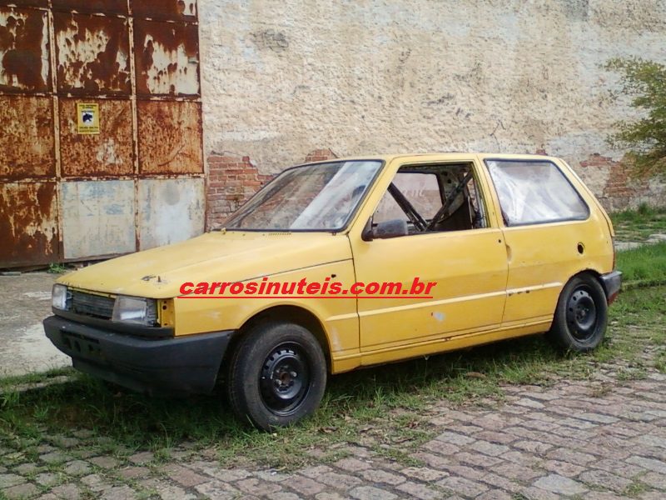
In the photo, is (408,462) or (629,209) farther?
(629,209)

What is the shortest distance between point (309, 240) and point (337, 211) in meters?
0.36

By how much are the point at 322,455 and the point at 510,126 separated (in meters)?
10.6

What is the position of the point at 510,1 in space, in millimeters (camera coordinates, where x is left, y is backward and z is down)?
(-3083, -13328, -4311)

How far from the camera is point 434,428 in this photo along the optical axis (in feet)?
14.3

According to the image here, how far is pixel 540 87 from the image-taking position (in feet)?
45.5

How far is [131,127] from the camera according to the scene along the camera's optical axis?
9.62m

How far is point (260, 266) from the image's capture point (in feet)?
13.9

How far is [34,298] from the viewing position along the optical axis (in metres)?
7.69

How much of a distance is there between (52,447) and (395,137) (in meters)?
8.77

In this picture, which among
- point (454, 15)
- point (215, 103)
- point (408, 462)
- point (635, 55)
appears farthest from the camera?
point (635, 55)

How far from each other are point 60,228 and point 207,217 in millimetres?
1962

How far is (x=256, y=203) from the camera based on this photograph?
5.50 m

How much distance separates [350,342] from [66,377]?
1960 millimetres

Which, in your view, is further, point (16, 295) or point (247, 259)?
point (16, 295)

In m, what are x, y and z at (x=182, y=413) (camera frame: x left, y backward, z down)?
(0.89, -4.57, 0.97)

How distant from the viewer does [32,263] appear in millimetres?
9109

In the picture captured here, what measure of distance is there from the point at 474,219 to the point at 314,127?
6.22 meters

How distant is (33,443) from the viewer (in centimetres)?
427

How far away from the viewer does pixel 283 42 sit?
1086 centimetres

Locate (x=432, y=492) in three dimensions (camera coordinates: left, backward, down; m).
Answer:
(-0.45, -3.46, 1.09)

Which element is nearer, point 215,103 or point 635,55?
point 215,103

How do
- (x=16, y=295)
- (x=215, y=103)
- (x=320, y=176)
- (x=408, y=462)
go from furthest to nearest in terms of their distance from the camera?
(x=215, y=103), (x=16, y=295), (x=320, y=176), (x=408, y=462)
